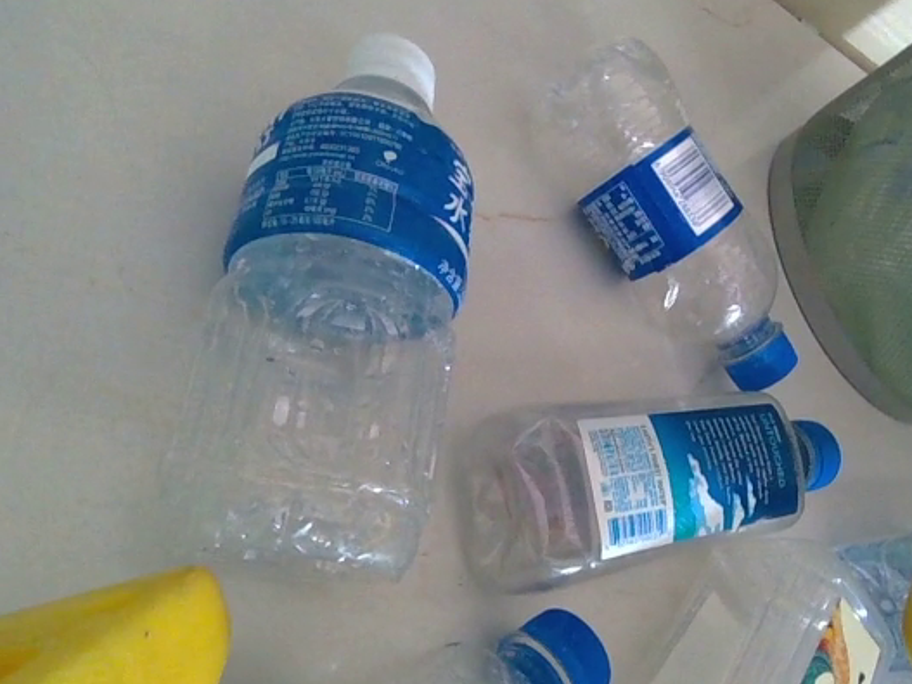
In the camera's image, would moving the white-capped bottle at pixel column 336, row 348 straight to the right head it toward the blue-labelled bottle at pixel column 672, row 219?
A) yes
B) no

A

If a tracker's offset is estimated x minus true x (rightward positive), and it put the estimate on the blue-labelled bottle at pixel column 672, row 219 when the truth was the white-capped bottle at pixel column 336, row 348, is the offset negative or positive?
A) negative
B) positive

B

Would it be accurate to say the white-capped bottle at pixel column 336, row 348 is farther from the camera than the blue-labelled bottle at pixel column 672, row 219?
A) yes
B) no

B

